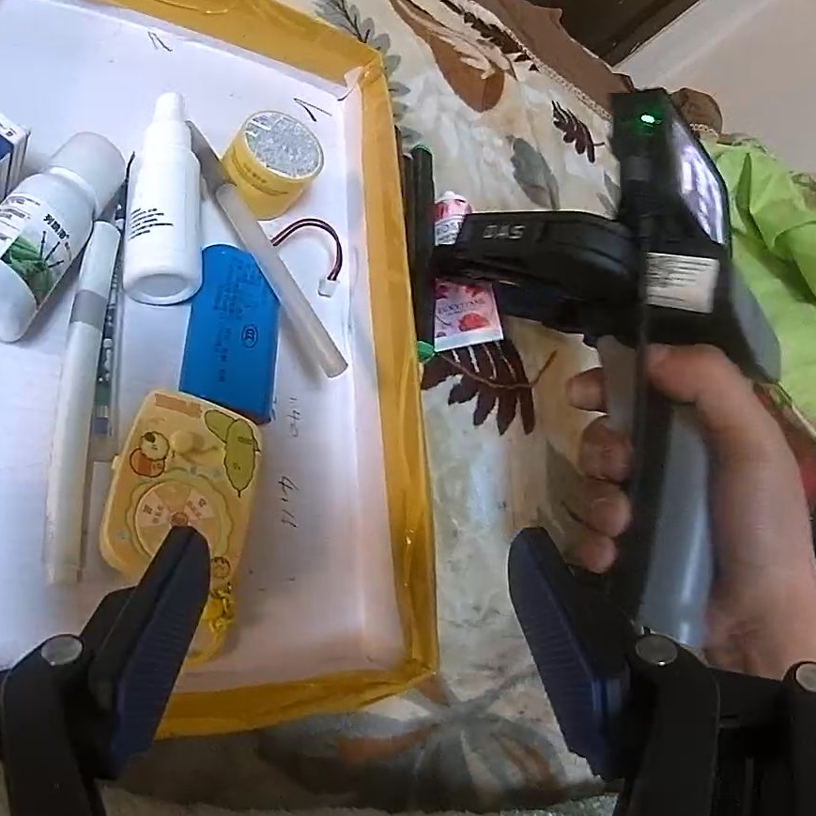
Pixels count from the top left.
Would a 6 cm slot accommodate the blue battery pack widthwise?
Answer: Yes.
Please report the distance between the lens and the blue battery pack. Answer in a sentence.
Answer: The z-distance from the camera to the blue battery pack is 20 cm.
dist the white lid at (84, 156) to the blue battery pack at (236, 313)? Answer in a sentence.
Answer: The vector from the white lid at (84, 156) to the blue battery pack at (236, 313) has a length of 8 cm.
